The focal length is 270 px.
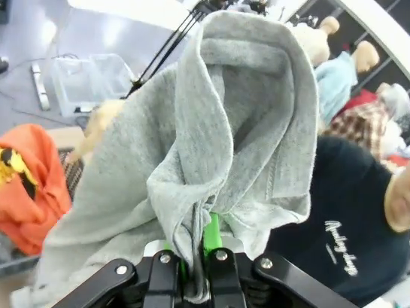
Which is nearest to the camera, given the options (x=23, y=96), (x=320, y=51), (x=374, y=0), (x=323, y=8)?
(x=23, y=96)

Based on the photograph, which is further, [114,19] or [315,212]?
[114,19]

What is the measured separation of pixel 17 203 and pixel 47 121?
5.289ft

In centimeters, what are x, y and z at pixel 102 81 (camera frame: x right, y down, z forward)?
(-86.1, -60.9, 213.9)

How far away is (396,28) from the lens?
334.2 centimetres

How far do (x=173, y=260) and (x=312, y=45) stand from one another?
8.867ft

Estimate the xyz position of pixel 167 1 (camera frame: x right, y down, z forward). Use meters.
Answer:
(-0.305, -1.254, 2.011)

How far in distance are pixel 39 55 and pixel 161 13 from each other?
3.859 ft

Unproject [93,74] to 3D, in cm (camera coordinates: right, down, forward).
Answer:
(-95.4, -69.1, 216.3)

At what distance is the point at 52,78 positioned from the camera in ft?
6.352

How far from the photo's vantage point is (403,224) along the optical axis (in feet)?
1.401

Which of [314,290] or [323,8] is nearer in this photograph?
[314,290]

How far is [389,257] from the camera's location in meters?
0.458

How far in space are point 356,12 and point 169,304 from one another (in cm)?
523.8

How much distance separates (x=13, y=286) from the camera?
42.3 centimetres

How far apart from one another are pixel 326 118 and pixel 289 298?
176.7cm

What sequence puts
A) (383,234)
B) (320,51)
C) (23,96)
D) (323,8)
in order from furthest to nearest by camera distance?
(323,8) > (320,51) > (23,96) > (383,234)

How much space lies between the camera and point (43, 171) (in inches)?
17.38

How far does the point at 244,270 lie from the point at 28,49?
2.628 meters

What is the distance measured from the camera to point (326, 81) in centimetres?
152.1

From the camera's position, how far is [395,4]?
10.653 ft

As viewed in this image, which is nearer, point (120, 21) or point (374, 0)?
point (120, 21)

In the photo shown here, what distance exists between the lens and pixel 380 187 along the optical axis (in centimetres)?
48.6
